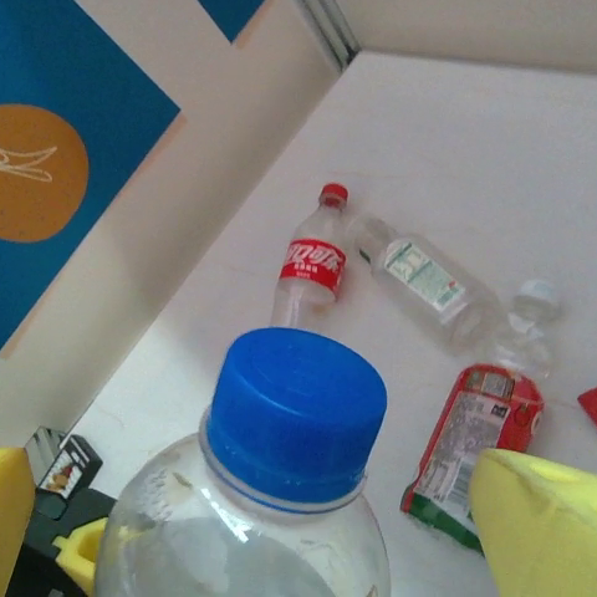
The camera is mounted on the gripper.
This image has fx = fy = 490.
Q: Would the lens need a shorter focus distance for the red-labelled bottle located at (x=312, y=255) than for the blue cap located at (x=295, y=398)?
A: No
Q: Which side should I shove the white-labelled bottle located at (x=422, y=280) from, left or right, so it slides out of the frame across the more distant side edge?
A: Right
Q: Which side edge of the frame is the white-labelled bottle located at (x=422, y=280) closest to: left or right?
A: Right
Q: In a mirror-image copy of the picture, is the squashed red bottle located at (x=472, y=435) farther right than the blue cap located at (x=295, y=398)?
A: No
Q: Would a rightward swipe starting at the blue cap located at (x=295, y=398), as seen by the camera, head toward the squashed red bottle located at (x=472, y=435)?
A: Yes
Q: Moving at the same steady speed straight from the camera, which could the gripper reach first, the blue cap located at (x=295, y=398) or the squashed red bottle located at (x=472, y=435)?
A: The blue cap
